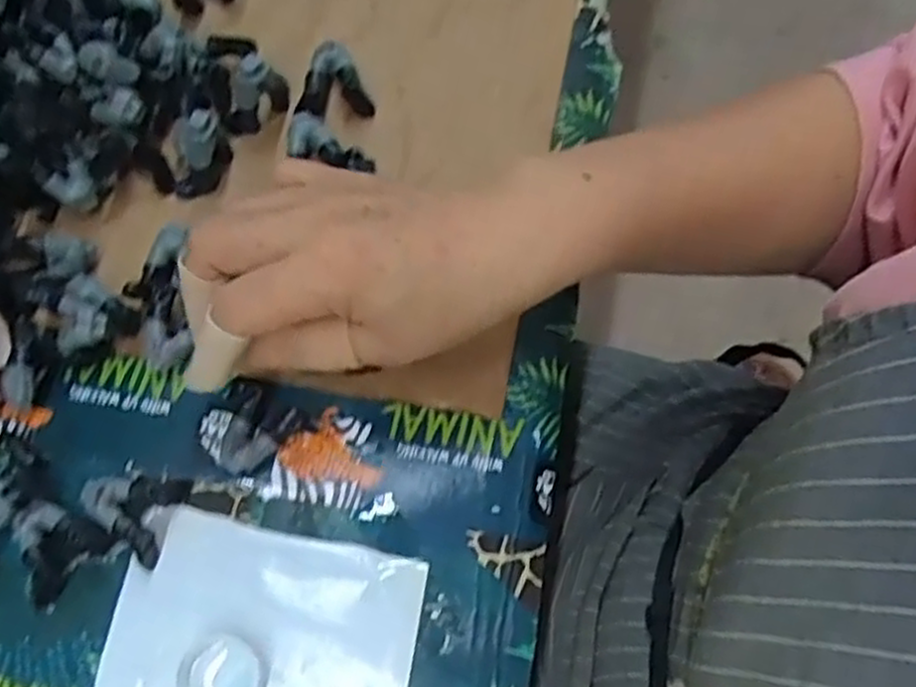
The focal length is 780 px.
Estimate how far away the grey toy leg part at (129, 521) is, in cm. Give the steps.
Edge pixels: (86, 483), (167, 526)
Physical size: about 3.8 cm
Apparent size = sqrt((167 - 86)^2 + (526 - 483)^2) = 92 px
Distance from the camera = focal length * physical size / apparent size = 780 * 3.8 / 92 = 32.2 cm
